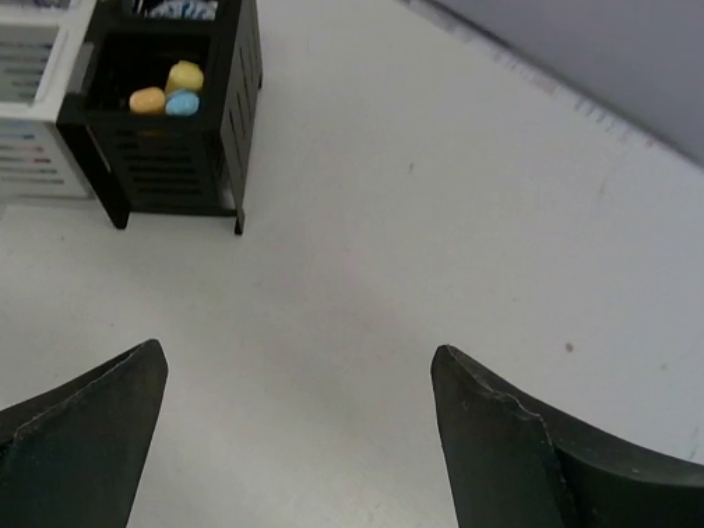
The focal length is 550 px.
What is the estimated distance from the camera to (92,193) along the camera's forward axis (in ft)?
1.458

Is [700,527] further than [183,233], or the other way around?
[183,233]

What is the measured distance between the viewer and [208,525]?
354 mm

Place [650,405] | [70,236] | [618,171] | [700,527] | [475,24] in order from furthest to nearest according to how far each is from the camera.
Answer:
1. [475,24]
2. [618,171]
3. [70,236]
4. [650,405]
5. [700,527]

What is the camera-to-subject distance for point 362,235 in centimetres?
47.2

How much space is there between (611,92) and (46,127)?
0.524 m

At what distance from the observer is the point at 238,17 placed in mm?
401

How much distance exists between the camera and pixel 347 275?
0.453m

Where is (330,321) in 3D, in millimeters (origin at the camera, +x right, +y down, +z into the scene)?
(-18, 46, 432)

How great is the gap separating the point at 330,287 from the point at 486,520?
0.348 meters

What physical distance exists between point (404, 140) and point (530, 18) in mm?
202

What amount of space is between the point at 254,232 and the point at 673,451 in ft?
1.193

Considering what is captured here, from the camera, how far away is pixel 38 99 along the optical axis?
351mm

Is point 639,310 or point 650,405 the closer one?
point 650,405

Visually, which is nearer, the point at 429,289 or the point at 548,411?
the point at 548,411

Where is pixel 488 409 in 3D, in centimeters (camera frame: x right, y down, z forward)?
(2.5, 2.7, 10.3)

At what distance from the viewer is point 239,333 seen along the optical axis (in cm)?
42.2

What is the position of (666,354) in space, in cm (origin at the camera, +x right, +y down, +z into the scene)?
(24.8, 7.2, 44.0)

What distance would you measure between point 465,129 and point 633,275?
0.656 ft

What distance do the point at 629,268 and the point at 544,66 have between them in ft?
0.839

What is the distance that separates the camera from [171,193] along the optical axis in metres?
0.429

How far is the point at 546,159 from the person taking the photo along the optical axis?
52.6cm

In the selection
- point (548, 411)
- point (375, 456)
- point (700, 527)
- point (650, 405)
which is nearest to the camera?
point (700, 527)
